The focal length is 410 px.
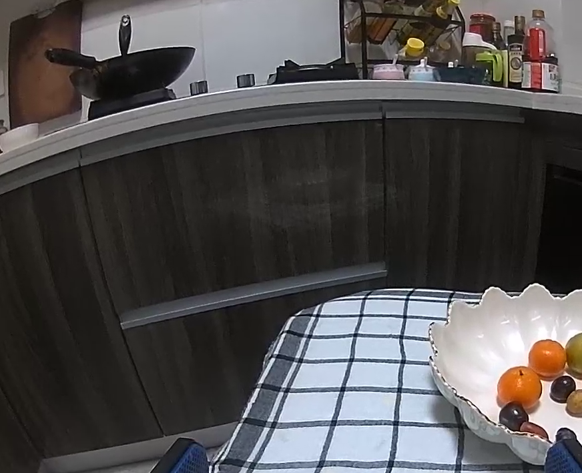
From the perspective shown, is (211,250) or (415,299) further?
(211,250)

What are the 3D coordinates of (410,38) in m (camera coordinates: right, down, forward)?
(0.308, -0.591, 1.060)

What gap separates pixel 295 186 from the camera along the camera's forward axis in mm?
792

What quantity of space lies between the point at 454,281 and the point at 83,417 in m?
0.963

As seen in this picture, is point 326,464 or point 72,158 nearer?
point 326,464

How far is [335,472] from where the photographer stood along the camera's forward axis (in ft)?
0.993

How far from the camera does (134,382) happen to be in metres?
0.836

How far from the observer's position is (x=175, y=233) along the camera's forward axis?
0.774 metres

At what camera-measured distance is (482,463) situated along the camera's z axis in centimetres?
28.2

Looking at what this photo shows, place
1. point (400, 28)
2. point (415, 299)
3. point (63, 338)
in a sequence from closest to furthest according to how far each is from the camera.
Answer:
point (415, 299), point (63, 338), point (400, 28)

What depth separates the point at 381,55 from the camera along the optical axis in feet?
4.023

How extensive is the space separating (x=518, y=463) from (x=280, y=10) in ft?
4.348

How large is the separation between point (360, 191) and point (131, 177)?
446mm

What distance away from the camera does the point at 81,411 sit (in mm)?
828

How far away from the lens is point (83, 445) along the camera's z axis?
2.804ft

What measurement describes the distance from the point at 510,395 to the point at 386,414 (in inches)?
4.90

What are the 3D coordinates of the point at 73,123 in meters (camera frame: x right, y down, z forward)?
(-0.704, -0.392, 1.156)

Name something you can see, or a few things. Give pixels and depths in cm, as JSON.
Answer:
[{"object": "wok", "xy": [135, 69], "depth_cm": 83.6}]
